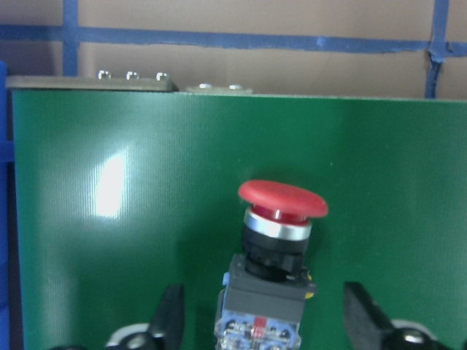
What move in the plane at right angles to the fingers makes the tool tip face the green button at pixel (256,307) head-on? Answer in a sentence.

No green button in view, so I can't say.

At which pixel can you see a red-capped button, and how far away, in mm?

(283,201), 147 mm

